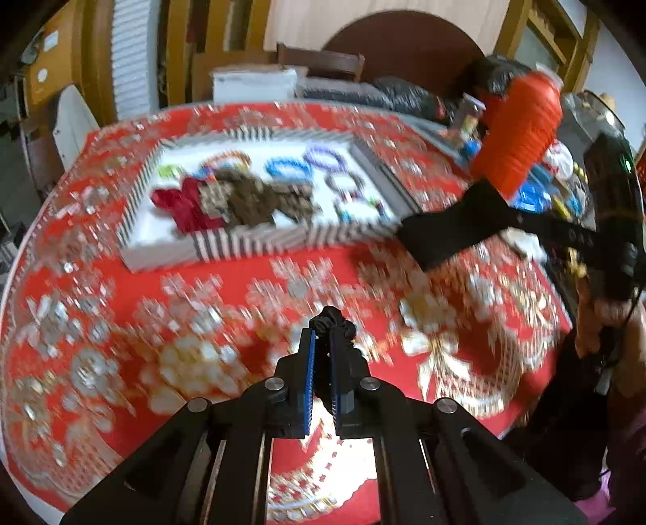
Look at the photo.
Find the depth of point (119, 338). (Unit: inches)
6.1 in
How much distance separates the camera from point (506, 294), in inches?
10.9 in
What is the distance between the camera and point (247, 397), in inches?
2.8 in
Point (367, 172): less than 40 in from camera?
yes
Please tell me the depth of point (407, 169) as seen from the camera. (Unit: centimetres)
42.1 cm
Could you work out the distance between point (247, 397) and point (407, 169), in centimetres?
45.9 cm
